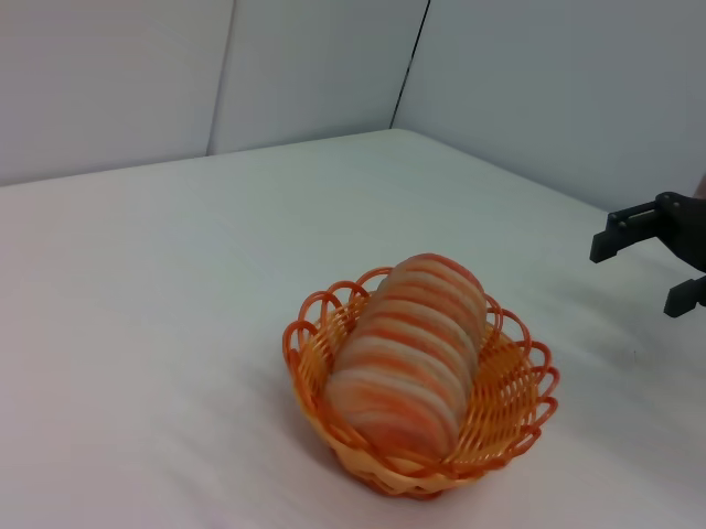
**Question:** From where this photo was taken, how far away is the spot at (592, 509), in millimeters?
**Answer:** about 331mm

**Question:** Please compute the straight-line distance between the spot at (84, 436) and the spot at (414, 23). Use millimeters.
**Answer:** about 734mm

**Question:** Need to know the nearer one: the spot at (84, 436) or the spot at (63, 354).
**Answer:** the spot at (84, 436)

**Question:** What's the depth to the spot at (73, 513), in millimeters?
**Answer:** about 248mm

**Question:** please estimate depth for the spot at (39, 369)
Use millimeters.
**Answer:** about 311mm

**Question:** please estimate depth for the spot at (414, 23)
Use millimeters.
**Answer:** about 874mm

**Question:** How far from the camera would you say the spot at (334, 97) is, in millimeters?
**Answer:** about 787mm

